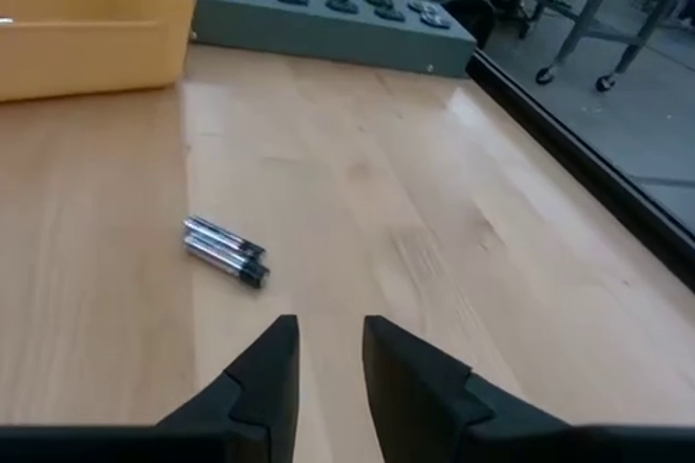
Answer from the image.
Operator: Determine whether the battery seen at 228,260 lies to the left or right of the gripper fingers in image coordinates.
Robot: left
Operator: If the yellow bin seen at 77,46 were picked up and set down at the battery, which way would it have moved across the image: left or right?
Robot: right
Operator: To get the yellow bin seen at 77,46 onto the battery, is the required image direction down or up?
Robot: down
